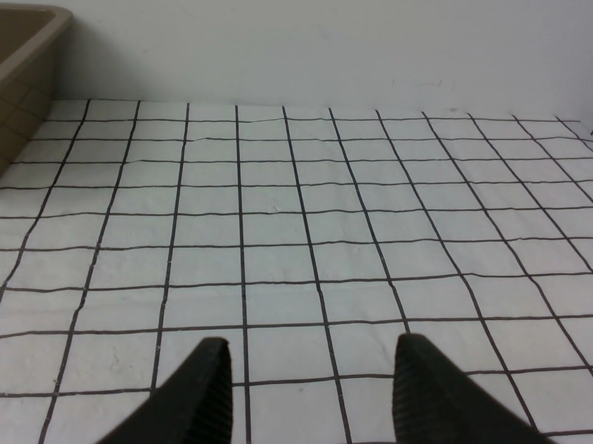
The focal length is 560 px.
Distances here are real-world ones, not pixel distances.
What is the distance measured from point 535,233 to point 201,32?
35.3 centimetres

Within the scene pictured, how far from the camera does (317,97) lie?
0.58 m

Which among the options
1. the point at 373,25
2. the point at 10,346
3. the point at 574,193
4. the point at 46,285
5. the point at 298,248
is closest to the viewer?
the point at 10,346

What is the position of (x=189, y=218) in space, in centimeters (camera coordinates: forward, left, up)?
(41.6, 8.0, 0.2)

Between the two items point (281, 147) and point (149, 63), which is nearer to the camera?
point (281, 147)

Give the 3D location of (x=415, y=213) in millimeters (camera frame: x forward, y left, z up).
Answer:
(438, -93, 7)

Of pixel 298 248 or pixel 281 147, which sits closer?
pixel 298 248

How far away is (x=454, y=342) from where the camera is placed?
0.33m

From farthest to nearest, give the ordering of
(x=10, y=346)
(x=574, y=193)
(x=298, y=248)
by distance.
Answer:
(x=574, y=193), (x=298, y=248), (x=10, y=346)

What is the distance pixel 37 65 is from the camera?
18.61 inches

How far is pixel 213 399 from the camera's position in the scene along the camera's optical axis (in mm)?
94

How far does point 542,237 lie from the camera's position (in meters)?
0.42

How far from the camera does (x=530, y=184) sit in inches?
19.02

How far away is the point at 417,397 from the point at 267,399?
7.90 inches

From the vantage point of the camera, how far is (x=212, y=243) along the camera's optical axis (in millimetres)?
393

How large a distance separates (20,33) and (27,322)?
323 mm

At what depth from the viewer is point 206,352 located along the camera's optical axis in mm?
105

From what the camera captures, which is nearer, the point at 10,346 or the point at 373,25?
the point at 10,346

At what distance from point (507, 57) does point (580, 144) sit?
11.3cm

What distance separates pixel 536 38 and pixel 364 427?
44.7cm

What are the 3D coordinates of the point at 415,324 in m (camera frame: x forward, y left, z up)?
(0.339, -0.072, -0.062)

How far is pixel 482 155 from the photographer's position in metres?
0.52

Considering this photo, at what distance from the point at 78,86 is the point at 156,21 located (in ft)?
0.35
